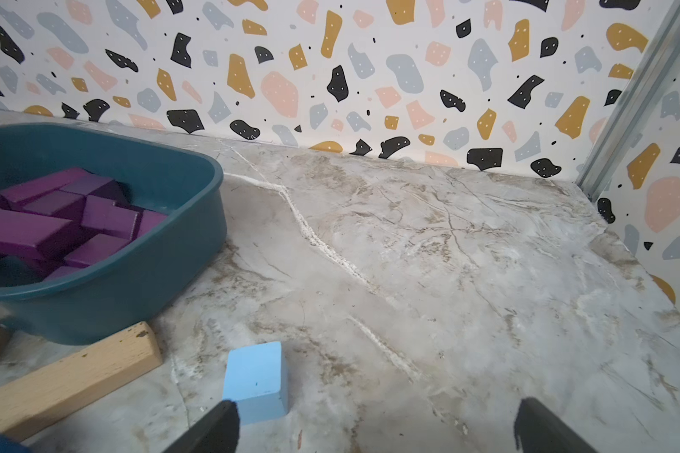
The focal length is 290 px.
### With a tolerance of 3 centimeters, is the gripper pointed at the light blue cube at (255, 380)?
no

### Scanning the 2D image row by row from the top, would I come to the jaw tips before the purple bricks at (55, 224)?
no

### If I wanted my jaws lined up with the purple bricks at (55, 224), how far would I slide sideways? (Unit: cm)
left 24 centimeters

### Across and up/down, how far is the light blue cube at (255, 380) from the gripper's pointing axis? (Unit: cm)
left 7 centimeters, then down 4 centimeters

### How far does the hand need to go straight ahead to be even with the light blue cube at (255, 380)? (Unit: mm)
45 millimeters

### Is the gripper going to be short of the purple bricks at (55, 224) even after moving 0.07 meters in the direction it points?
yes

